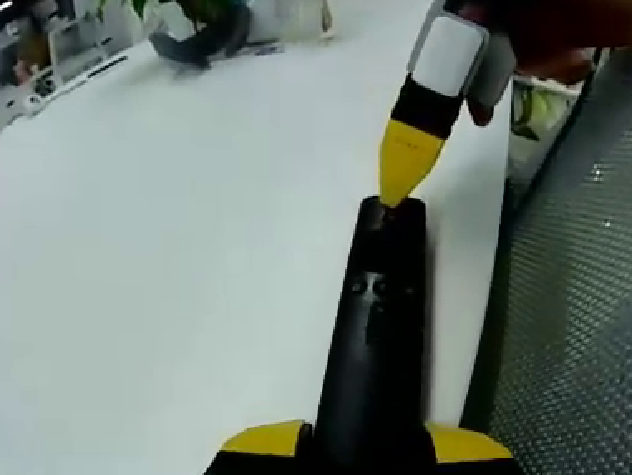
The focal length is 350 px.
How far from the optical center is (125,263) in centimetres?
20.6

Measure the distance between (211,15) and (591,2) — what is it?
0.601 m

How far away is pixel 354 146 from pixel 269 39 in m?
0.422

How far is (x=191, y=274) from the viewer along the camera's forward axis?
19.2cm

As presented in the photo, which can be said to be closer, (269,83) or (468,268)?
(468,268)

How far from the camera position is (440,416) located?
112mm

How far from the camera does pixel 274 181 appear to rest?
24.5 cm

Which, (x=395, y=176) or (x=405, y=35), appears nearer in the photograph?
(x=395, y=176)

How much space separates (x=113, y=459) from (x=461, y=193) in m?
0.248

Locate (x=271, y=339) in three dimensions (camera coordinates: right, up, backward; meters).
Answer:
(-0.021, -0.047, -0.157)

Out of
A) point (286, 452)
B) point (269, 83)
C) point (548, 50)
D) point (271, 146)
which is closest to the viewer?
point (286, 452)

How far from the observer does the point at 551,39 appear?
0.344ft

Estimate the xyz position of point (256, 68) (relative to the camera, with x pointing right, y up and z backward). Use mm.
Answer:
(-91, 237, -454)

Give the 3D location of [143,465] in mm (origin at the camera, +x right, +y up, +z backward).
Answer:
(-80, -97, -116)

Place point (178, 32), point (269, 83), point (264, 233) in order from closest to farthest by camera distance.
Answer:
1. point (264, 233)
2. point (269, 83)
3. point (178, 32)

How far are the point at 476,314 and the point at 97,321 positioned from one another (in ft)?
0.680

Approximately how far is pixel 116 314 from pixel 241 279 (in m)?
0.080

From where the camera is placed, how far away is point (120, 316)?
17.6 centimetres

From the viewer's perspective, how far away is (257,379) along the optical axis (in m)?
0.143

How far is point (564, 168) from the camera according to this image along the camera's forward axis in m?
0.158

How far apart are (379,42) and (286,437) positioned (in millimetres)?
572

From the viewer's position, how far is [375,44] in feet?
1.646

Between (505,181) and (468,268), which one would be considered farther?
(505,181)
